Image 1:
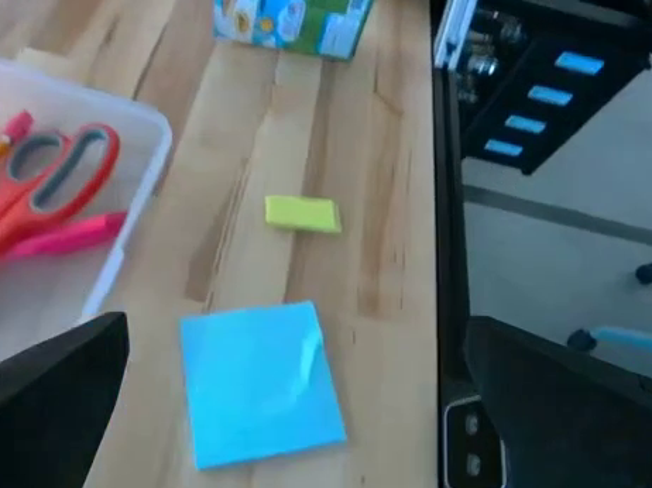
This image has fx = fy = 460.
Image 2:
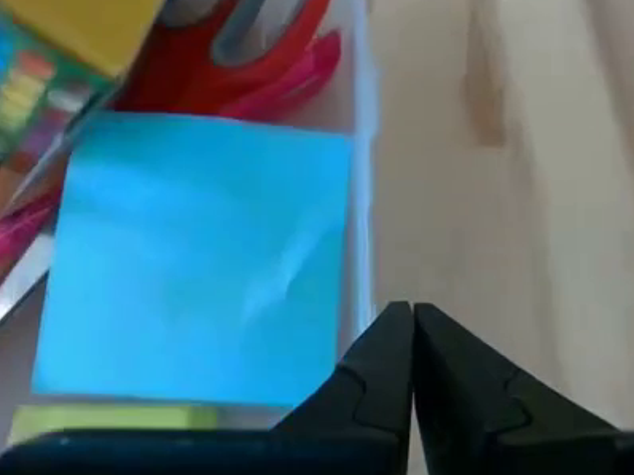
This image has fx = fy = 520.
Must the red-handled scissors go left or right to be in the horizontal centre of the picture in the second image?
Right.
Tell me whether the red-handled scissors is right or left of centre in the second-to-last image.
Left.
